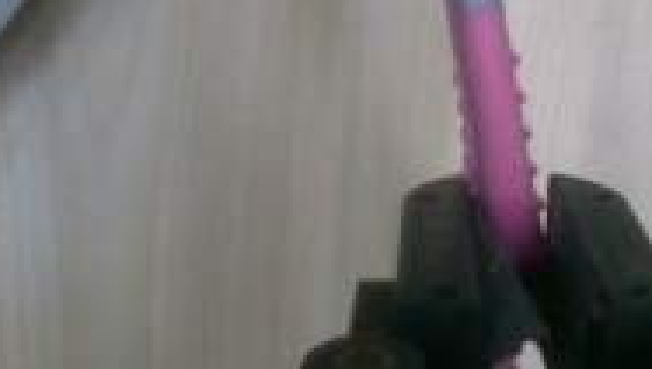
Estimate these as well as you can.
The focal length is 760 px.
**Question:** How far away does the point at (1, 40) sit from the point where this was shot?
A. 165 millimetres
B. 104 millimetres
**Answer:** A. 165 millimetres

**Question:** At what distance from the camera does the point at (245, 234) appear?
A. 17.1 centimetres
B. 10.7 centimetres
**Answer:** A. 17.1 centimetres

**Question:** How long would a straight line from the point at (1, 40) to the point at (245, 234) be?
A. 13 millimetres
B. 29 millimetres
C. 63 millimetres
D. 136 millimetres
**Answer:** C. 63 millimetres

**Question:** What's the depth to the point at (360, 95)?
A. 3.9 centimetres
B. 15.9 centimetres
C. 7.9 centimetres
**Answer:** B. 15.9 centimetres

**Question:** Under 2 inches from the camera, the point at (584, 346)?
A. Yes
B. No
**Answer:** B. No

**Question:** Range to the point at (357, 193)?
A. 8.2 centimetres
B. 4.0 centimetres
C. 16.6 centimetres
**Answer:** C. 16.6 centimetres

